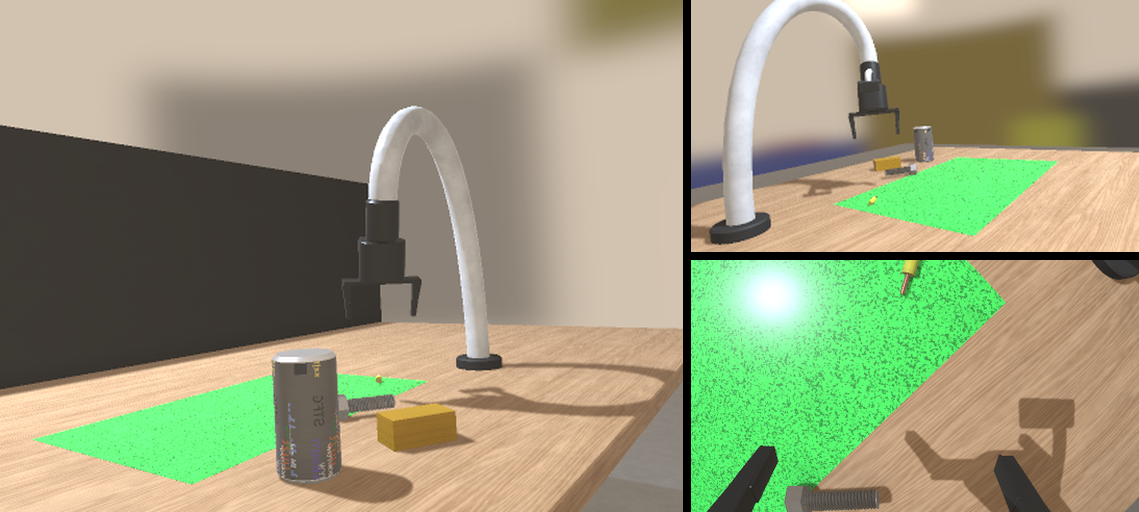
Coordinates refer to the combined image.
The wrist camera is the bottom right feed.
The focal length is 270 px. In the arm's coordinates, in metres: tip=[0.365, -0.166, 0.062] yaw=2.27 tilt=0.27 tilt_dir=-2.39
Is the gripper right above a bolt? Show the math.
Bolt: at (827, 501)
Spot straight below the gripper: (890, 398)
Error right in the image ≈ -0.056 m
Error up in the image ≈ -0.096 m
Image right, in the arm's axes = (cos(yaw), sin(yaw)) = (cos(2.27), sin(2.27)) = (-0.644, 0.765)
Image up, in the arm's axes = (-sin(yaw), cos(yaw)) = (-0.765, -0.644)
Move = error right * image right + error up * image up = -0.056 * (-0.644, 0.765) + (-0.096) * (-0.765, -0.644) = (0.110, 0.019) m
Target = tip + move = (0.365, -0.166) + (0.110, 0.019) = (0.475, -0.147) m
Length of the move = sqrt(0.110^2 + 0.019^2) = 0.112 m
Lined up (within 0.02 m)? 0.112 >= 0.02, so no
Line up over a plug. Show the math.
Plug: at (910, 265)
Spot straight below the gripper: (890, 398)
Error right in the image ≈ 0.012 m
Error up in the image ≈ 0.114 m
Image right, in the arm's axes = (cos(yaw), sin(yaw)) = (cos(2.27), sin(2.27)) = (-0.644, 0.765)
Image up, in the arm's axes = (-sin(yaw), cos(yaw)) = (-0.765, -0.644)
Move = error right * image right + error up * image up = 0.012 * (-0.644, 0.765) + 0.114 * (-0.765, -0.644) = (-0.095, -0.064) m
Target = tip + move = (0.365, -0.166) + (-0.095, -0.064) = (0.270, -0.230) m
Length of the move = sqrt((-0.095)^2 + (-0.064)^2) = 0.115 m
Already lined up (within 0.02 m)? 0.115 >= 0.02, so no
